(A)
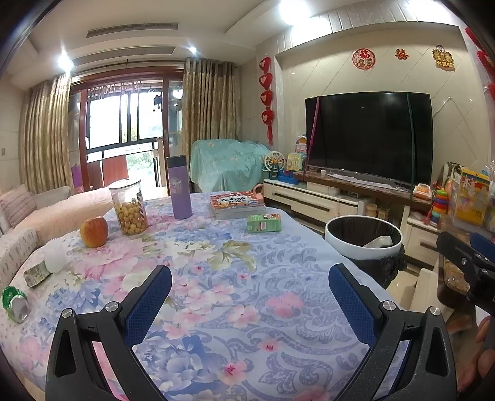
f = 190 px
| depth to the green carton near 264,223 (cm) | 46.0 |
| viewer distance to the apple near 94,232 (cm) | 37.2 |
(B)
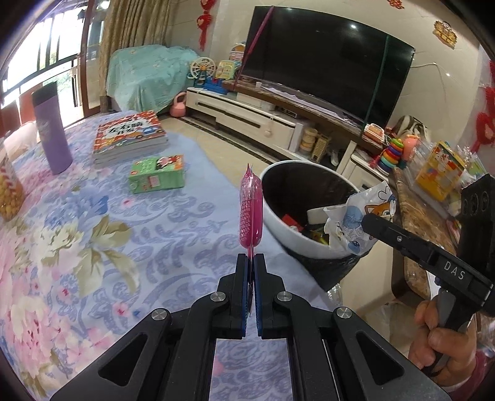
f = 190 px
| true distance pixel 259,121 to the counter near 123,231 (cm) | 122.1 |
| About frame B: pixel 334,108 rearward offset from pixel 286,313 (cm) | 98.2 |
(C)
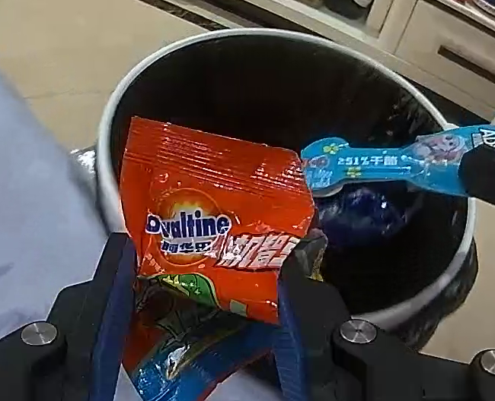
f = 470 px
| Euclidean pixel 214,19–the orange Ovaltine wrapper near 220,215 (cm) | 114.9 |
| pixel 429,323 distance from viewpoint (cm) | 21.1 |
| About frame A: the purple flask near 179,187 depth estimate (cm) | 53.2 |
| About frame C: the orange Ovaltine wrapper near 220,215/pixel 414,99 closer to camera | orange Ovaltine wrapper near 220,215 |
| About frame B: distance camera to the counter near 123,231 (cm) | 19.9 |
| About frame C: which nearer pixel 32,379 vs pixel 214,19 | pixel 32,379 |
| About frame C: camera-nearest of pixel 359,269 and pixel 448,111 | pixel 359,269 |
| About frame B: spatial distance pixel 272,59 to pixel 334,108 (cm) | 59.0 |
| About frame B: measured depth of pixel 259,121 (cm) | 120.9 |
